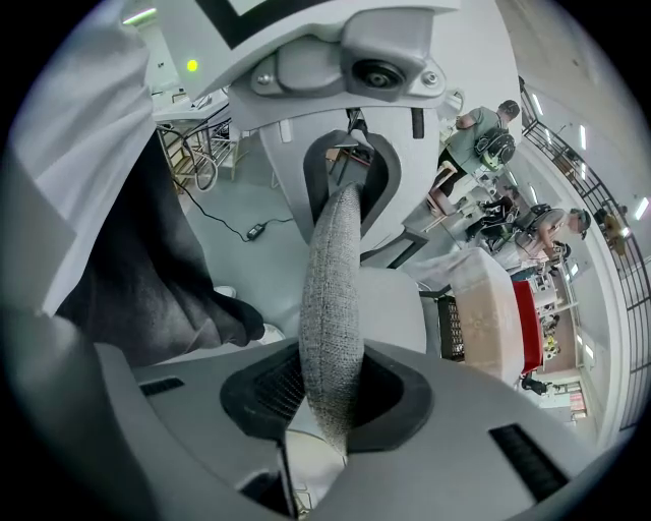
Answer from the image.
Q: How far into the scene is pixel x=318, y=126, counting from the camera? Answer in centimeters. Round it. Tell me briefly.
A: The estimated depth of pixel x=318, y=126 from the camera is 6 cm.
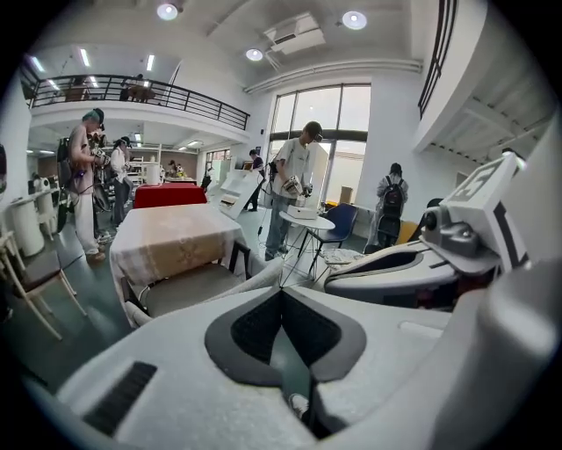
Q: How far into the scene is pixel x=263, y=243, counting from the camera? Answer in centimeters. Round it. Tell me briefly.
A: The estimated depth of pixel x=263, y=243 from the camera is 202 cm.
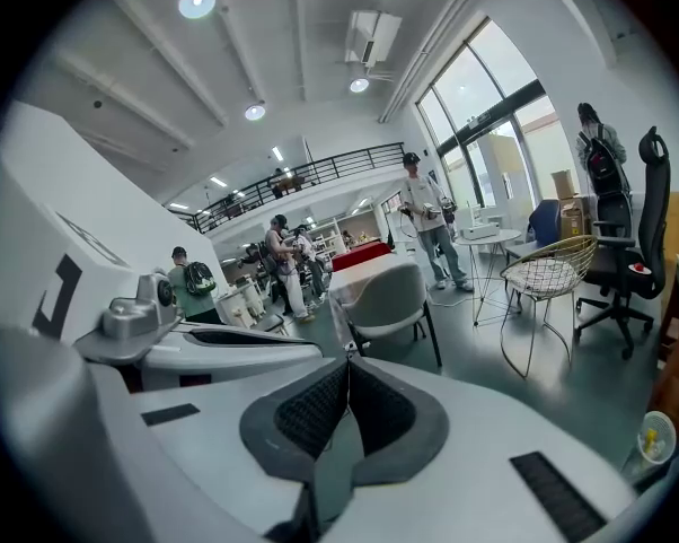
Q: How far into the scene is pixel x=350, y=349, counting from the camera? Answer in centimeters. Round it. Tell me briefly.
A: The estimated depth of pixel x=350, y=349 from the camera is 145 cm.
